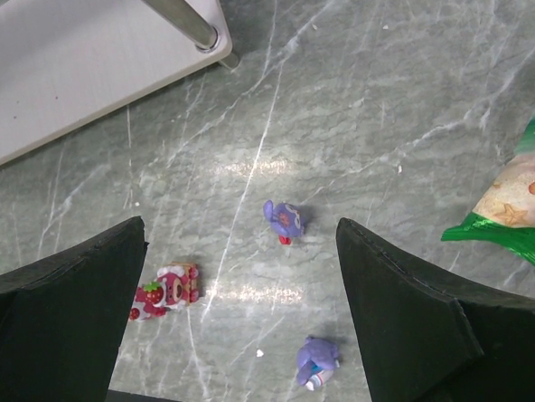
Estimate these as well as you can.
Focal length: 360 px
The purple bunny at column 319, row 352 lies ahead of the gripper tips, along the gripper axis, by 1.4 cm.
